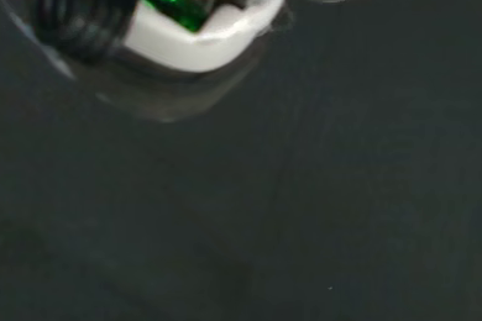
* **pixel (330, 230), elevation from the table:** 0.0 centimetres.
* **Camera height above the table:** 30.3 centimetres.
